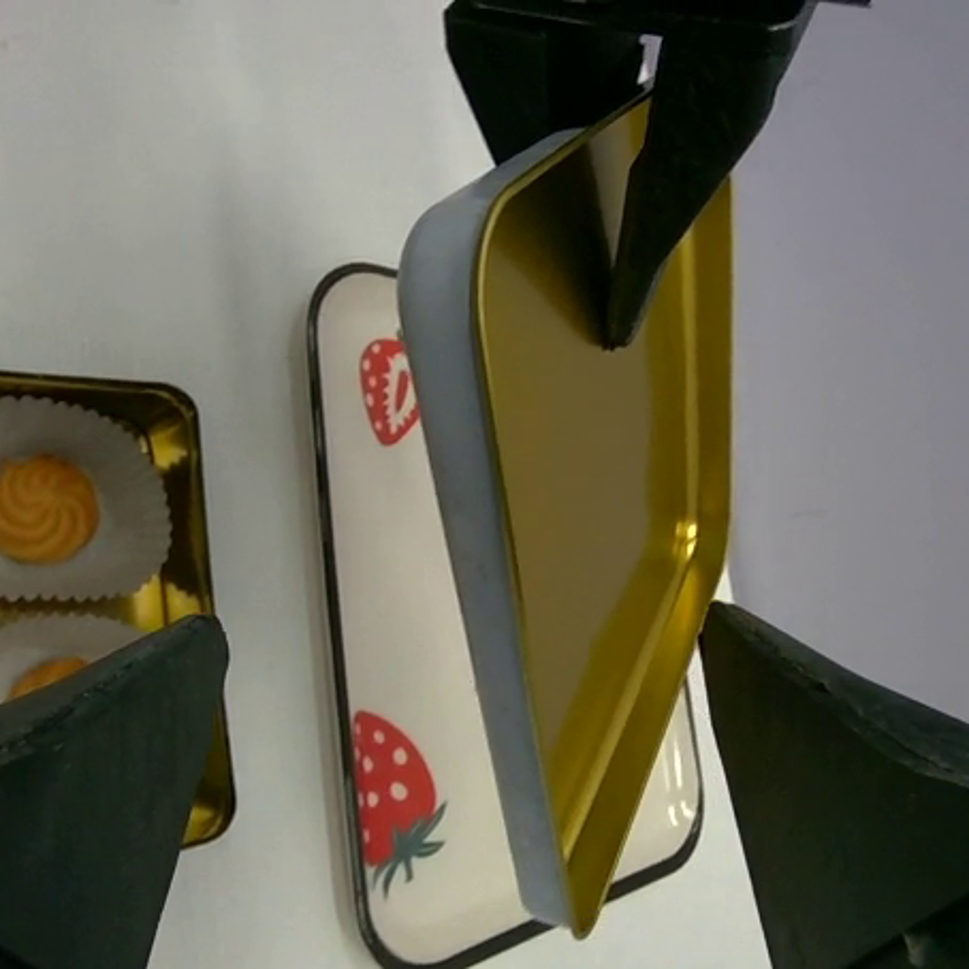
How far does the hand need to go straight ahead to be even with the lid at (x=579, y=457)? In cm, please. 6.3 centimeters
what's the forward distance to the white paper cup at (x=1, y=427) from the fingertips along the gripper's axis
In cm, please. 13.9 centimeters
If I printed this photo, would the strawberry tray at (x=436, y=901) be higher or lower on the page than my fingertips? lower
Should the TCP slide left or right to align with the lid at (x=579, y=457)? right
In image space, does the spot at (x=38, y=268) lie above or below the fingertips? above
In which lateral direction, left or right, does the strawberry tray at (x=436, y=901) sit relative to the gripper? left
